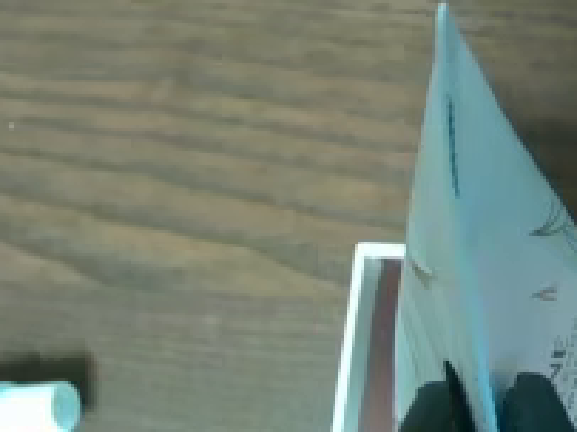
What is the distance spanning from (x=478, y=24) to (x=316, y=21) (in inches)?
2.19

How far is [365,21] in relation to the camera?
30.6 cm

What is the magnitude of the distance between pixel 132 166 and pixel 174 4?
5.8 cm

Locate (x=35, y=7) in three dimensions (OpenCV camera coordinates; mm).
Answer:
(-89, -76, 351)

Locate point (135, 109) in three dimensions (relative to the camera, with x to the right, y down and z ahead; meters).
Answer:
(-0.051, -0.037, 0.330)

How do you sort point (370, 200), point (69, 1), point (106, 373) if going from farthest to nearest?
point (69, 1) > point (106, 373) > point (370, 200)

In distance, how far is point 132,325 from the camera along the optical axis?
1.040 ft

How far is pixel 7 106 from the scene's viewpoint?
34.8 centimetres

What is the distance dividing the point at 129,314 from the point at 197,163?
5.2 cm

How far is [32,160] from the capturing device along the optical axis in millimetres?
340

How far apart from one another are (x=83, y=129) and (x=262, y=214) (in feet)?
0.241

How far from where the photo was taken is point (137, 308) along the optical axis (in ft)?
1.041

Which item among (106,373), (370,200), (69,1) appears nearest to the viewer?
(370,200)

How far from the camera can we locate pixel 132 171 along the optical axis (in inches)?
12.85

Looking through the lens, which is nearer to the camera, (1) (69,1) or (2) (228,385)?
(2) (228,385)

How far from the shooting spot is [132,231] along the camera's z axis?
1.058 feet

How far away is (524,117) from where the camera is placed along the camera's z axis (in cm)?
28.2

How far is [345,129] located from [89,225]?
0.092 m

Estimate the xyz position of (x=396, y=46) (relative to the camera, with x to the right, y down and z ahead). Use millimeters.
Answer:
(36, -56, 301)

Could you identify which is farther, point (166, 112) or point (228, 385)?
point (166, 112)

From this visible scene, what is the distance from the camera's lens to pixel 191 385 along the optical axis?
30.6cm

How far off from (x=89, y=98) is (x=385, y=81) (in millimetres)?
105
